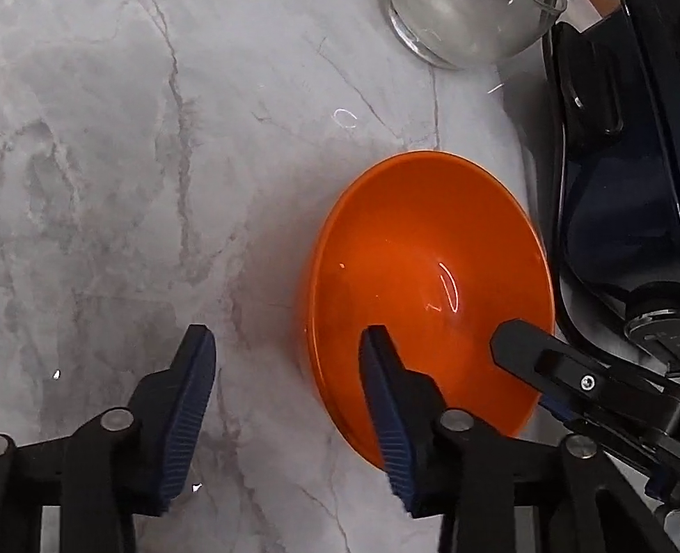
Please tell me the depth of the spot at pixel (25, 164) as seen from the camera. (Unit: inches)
About 4.2 inches
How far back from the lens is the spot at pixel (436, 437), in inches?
About 3.2 inches
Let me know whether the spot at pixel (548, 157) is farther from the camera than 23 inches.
No
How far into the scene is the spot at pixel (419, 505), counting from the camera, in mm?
About 70 millimeters
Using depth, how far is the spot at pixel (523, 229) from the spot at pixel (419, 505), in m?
About 0.124 meters
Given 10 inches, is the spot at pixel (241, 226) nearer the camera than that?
Yes
